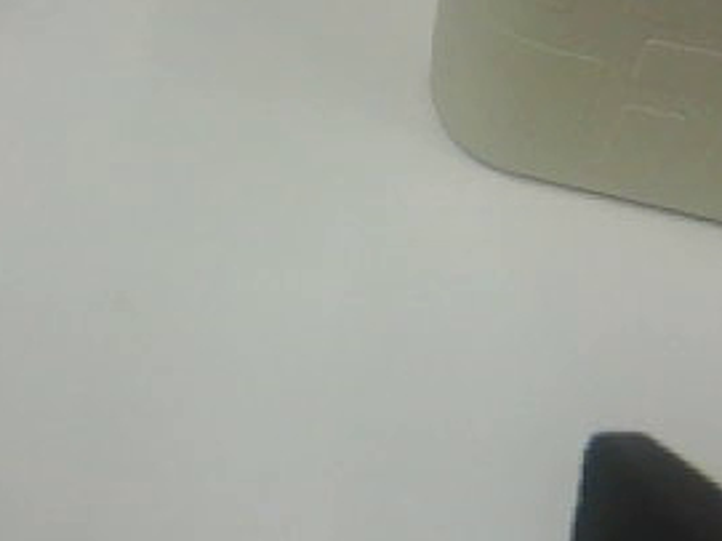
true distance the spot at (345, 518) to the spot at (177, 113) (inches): 5.2
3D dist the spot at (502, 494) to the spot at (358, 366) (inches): 1.9
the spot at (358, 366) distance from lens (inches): 14.2
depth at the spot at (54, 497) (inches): 13.1
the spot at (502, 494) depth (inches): 13.7
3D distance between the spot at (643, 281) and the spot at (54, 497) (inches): 6.7
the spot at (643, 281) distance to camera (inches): 15.1
